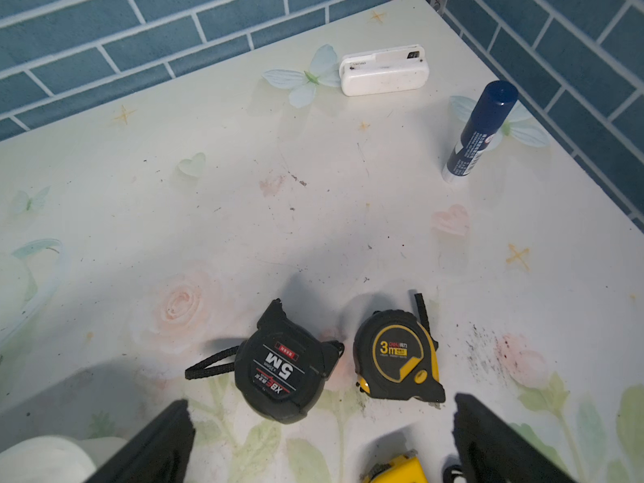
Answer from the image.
(1) For the black tape measure at <396, 367>, is its width over 0.05 m? Write 1 for yes and 0 for no.
Solution: 1
(2) Give me the range from the camera to the black tape measure at <396, 367>. Answer in a sentence.
Solution: In camera coordinates, the black tape measure at <396, 367> has a depth of 0.205 m.
